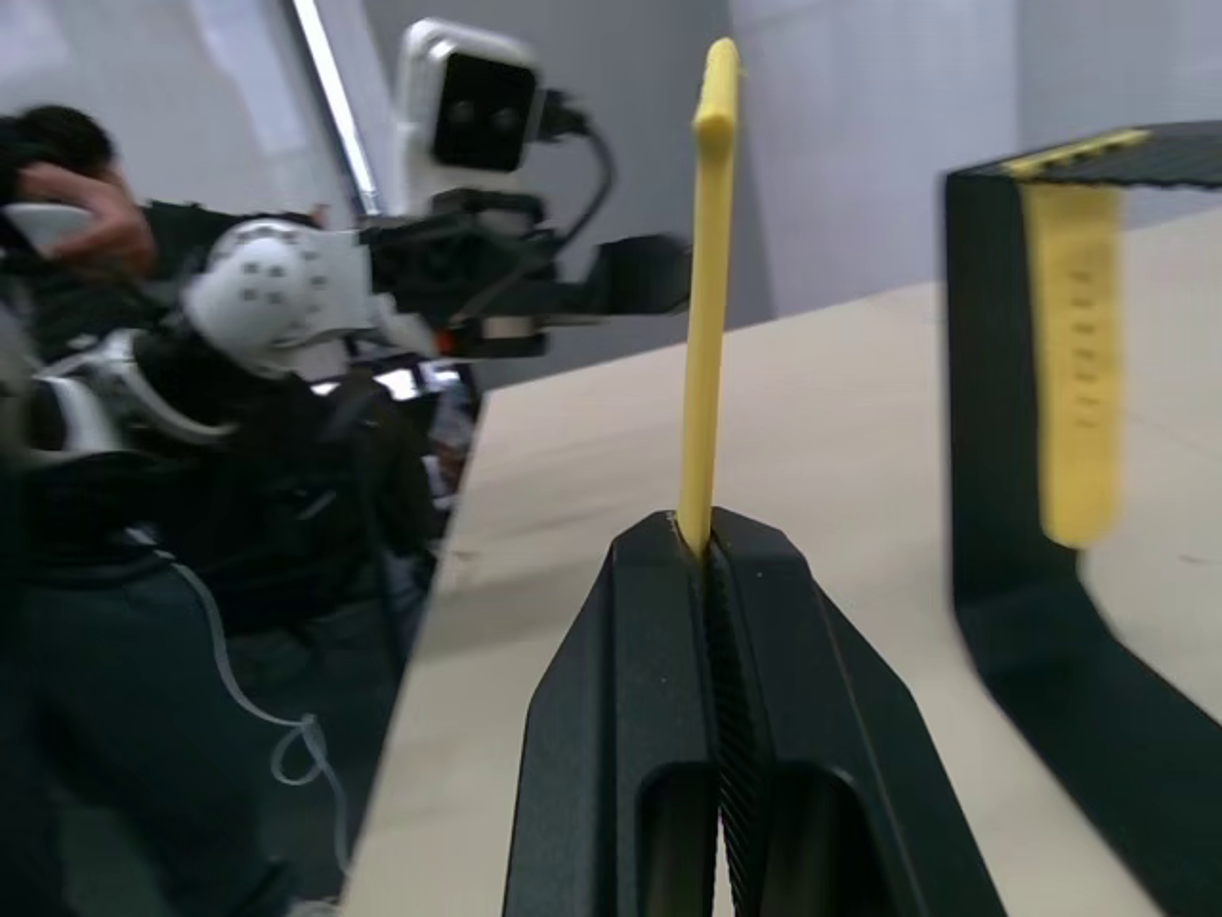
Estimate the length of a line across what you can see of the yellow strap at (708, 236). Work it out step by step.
Physical span ≈ 5.8 cm
Endpoints: (692, 550), (719, 41)
Apparent span = √((719 - 692)² + (550 - 41)²) = 510 px
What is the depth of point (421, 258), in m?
0.271
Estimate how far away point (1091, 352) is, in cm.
20.3
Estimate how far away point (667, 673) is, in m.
0.064
